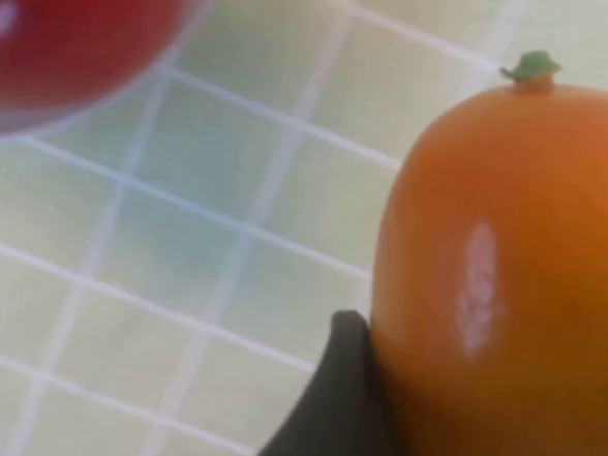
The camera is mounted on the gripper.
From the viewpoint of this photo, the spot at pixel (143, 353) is 10in away.
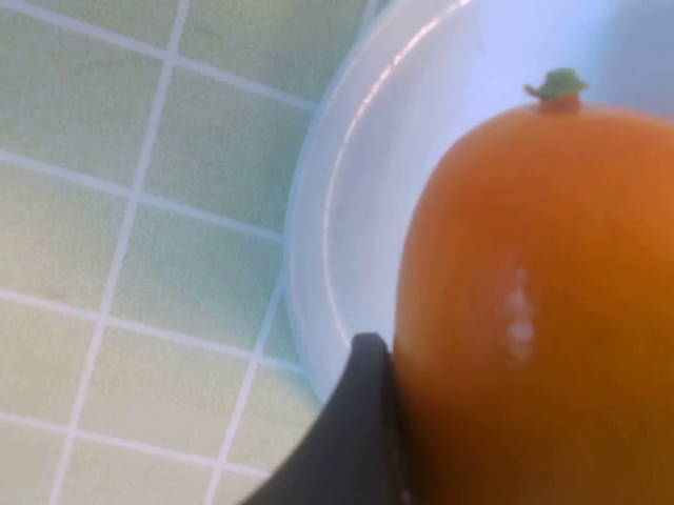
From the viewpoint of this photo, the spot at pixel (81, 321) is 8in away.
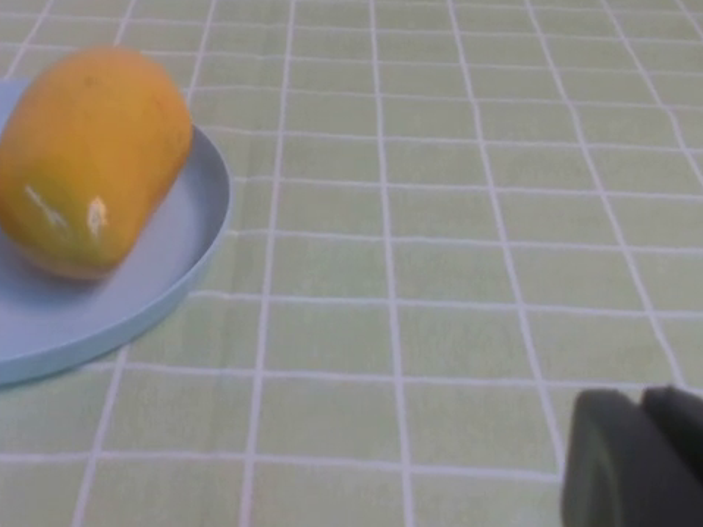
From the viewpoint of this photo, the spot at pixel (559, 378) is 13in away.
